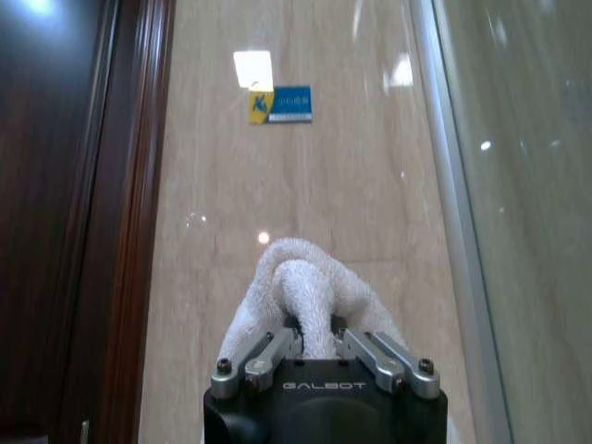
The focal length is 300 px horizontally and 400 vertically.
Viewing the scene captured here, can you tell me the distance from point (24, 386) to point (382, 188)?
0.718 m

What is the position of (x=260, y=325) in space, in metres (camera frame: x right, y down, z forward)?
(-0.024, 0.046, 0.187)

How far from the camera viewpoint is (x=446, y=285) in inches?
21.11

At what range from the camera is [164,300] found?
520 millimetres

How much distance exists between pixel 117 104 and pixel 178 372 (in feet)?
1.621

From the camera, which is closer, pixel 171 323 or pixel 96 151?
pixel 171 323

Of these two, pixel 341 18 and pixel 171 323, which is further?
pixel 341 18

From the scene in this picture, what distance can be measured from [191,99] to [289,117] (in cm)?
20.8

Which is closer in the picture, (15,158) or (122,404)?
(122,404)

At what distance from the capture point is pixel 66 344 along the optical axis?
563mm

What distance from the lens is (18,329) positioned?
1.842ft

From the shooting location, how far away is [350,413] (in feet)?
0.377

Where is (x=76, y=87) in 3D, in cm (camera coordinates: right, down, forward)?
(-51.8, -24.2, 69.1)

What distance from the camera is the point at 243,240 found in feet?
1.801

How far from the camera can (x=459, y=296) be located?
20.71 inches

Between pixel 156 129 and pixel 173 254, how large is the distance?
19.5 cm

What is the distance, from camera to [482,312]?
503mm

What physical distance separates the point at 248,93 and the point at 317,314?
1.751ft

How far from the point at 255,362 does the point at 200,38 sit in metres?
0.669

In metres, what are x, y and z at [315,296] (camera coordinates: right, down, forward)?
(0.010, 0.031, 0.177)

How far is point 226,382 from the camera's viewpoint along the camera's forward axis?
12.6 cm
